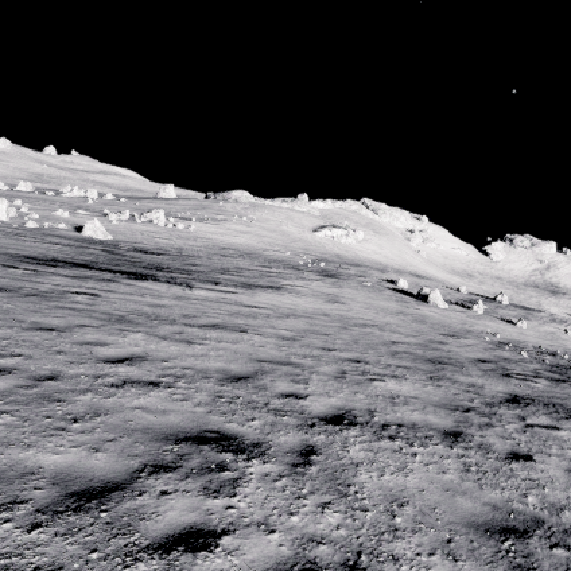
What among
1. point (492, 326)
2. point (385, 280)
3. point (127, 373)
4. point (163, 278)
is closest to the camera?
point (127, 373)

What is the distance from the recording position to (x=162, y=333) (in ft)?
34.8

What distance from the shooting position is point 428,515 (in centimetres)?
498

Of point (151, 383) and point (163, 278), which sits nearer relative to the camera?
point (151, 383)

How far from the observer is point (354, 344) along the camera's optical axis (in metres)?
13.3

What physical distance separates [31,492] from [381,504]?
145 inches

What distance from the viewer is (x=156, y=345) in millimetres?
9584

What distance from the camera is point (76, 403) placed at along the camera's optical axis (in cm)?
633

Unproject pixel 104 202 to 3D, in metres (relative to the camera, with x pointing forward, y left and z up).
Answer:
(54.06, 21.20, 9.77)

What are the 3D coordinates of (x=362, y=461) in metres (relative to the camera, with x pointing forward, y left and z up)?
(6.02, -1.12, -2.51)

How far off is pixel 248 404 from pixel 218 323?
18.2ft

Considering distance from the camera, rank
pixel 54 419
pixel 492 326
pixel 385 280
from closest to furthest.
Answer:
pixel 54 419 < pixel 492 326 < pixel 385 280

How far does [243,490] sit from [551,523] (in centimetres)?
398

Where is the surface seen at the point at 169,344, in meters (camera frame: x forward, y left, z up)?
(9.84, 2.51, -1.31)

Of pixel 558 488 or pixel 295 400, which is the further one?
pixel 295 400

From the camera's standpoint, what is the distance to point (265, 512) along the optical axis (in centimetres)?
459

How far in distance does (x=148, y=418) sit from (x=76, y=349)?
117 inches

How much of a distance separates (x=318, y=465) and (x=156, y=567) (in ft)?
8.30

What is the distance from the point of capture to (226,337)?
37.1 feet

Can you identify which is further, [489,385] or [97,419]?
[489,385]

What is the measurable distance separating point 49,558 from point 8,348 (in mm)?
5291

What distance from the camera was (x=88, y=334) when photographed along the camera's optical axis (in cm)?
949

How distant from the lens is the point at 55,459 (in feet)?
16.2
